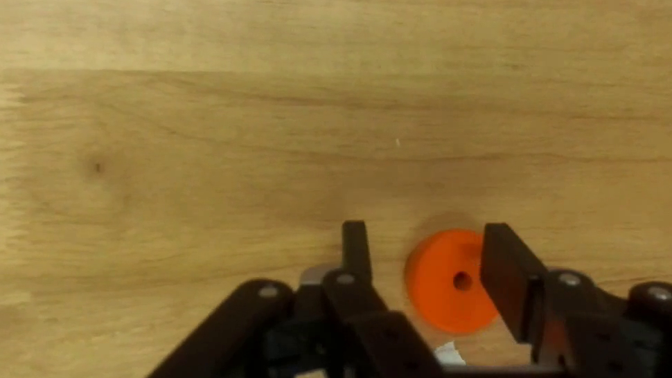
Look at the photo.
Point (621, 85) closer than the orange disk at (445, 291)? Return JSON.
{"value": false}

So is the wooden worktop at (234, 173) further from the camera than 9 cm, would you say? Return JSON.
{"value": true}

